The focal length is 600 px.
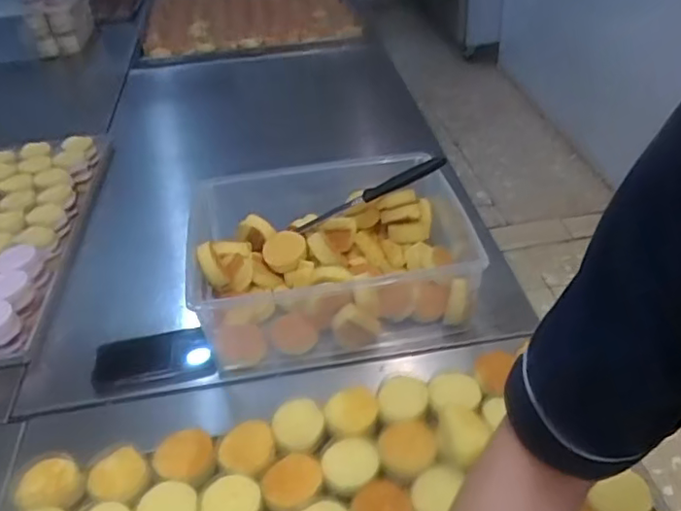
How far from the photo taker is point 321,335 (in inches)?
30.84

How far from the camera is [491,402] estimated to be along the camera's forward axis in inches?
24.86

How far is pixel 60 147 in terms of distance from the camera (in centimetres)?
111.0

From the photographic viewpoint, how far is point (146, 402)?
739 mm

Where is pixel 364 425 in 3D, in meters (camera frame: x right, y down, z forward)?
(0.025, 0.173, 0.609)

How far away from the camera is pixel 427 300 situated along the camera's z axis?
791mm

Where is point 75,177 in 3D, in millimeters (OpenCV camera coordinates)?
(-462, -136, 1084)

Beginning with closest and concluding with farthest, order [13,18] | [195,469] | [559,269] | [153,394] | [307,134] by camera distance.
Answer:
[195,469]
[153,394]
[307,134]
[13,18]
[559,269]

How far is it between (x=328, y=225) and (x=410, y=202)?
124 millimetres

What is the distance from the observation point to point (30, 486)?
0.597m

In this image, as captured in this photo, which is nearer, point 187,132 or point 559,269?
point 187,132

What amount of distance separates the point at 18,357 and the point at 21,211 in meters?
0.283

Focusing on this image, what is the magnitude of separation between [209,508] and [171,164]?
799 millimetres

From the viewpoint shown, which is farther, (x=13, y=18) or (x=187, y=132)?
(x=13, y=18)

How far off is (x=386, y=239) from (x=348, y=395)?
287 mm

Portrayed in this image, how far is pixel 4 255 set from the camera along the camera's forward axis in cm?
86.5

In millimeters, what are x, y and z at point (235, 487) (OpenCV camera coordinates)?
(-99, 221, 574)

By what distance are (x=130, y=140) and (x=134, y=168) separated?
0.374ft

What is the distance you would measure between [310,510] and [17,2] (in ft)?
5.002

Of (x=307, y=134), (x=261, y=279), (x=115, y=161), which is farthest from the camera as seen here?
(x=307, y=134)

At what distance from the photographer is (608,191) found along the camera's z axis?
230.6 centimetres

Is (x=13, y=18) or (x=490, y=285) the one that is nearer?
(x=490, y=285)

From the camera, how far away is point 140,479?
1.917 feet
